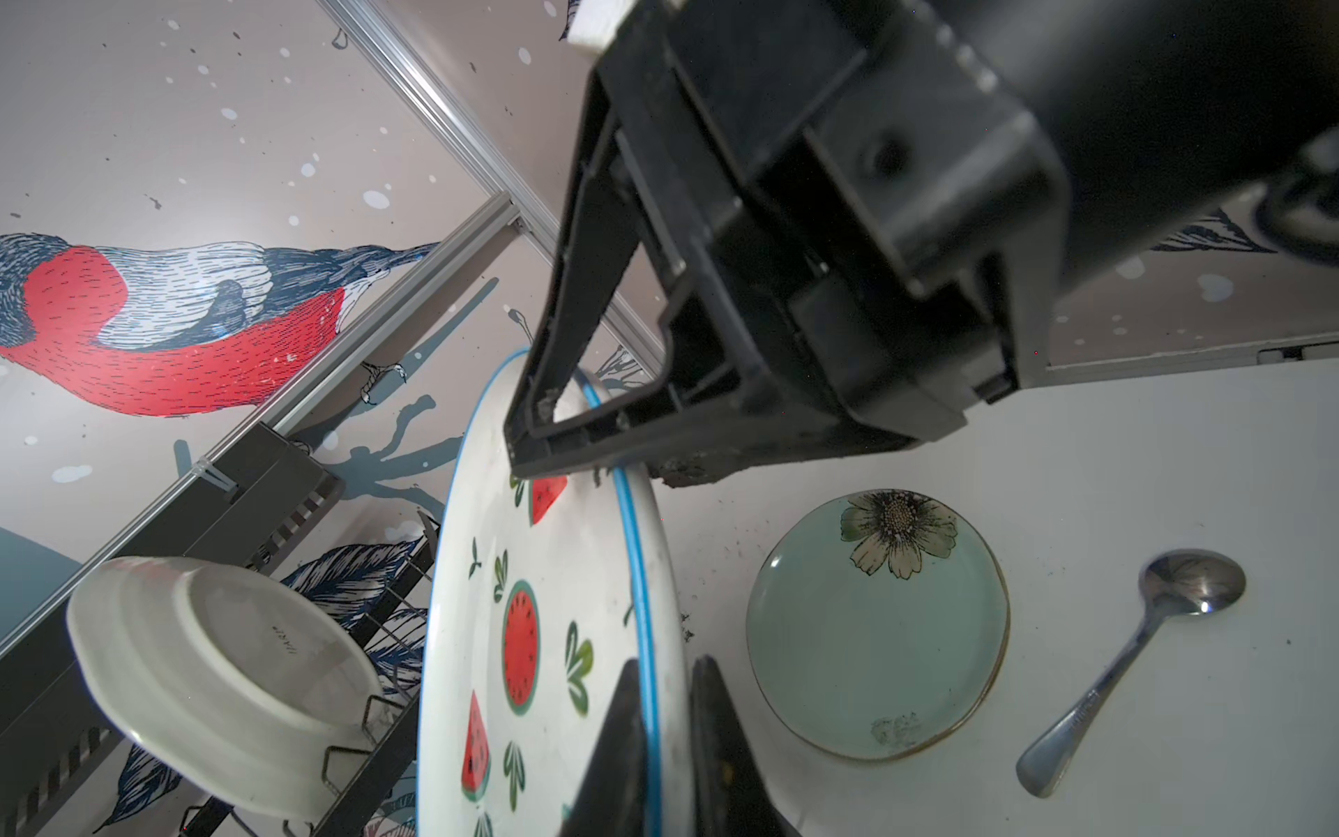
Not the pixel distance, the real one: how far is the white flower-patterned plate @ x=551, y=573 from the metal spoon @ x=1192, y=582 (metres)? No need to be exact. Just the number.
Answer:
0.36
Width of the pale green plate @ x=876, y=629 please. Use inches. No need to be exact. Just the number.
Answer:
7
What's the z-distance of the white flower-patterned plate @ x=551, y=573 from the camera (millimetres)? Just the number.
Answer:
153
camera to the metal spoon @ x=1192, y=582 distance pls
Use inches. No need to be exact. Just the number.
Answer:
10
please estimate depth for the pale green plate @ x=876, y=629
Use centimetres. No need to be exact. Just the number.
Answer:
35
